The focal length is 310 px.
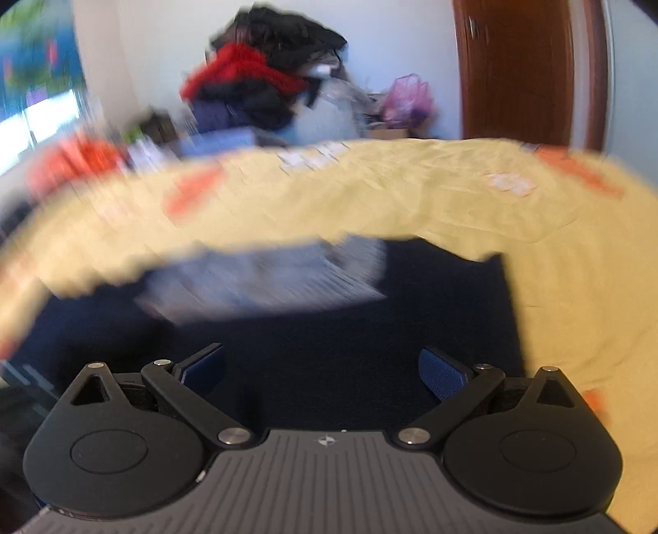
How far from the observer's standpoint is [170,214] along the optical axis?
0.381 meters

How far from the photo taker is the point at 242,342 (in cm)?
17.0

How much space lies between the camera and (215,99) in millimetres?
1285

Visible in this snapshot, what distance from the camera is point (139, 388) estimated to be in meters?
0.074

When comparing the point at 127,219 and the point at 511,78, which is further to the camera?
the point at 511,78

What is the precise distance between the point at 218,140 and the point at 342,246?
609mm

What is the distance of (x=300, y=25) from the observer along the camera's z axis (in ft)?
4.520

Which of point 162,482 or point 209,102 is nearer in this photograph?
point 162,482

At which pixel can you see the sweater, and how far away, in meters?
(329, 337), 0.164 meters

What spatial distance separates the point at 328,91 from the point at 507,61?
4.093 feet

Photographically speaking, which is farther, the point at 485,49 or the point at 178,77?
the point at 178,77

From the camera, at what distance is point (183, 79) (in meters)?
1.919

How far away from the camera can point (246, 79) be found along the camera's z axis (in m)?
1.242

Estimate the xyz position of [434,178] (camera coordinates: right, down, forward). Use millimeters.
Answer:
(131, -115, 334)

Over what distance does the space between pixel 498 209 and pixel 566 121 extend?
2.244 metres

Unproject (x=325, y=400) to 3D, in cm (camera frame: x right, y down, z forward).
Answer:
(0.0, 6.0, 13.8)

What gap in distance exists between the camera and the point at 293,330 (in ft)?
0.558

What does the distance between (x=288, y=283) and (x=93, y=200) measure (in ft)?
1.915
